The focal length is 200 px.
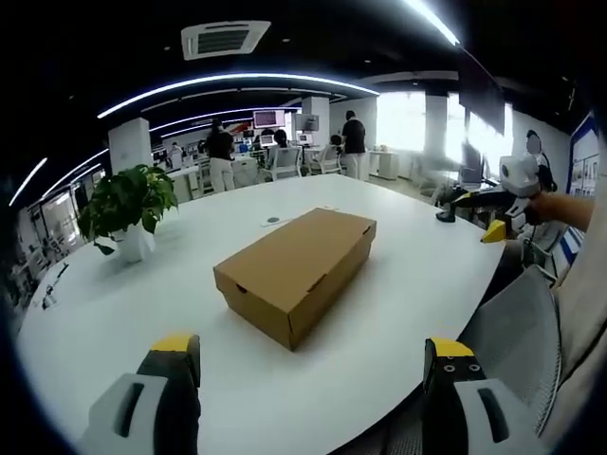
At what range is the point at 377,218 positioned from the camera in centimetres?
65.9

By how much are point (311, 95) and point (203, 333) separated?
6.36 m

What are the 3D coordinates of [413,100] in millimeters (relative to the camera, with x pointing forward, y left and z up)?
(3285, -2345, 3412)

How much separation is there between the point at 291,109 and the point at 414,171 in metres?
4.38

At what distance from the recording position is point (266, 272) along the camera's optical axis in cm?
27.0

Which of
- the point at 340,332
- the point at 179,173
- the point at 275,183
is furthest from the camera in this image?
the point at 179,173

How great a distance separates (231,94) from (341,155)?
11.752 feet

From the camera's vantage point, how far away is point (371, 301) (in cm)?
34.0

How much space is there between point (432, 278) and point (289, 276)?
32.0 centimetres

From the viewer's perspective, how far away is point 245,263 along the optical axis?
11.33 inches

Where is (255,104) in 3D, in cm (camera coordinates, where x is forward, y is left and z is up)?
(504.7, 185.0, 454.6)

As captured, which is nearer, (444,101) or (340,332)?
(340,332)

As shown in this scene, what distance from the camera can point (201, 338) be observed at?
10.44 inches

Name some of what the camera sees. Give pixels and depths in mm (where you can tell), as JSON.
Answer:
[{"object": "potted green plant", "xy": [126, 209]}, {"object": "white oval table", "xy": [124, 313]}, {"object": "brown cardboard shoe box", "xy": [296, 270], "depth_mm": 274}]

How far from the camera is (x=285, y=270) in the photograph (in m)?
0.27

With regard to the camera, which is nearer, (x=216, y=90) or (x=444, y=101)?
(x=444, y=101)

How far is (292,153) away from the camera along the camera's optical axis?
2586mm

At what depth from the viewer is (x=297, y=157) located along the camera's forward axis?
8.791 ft
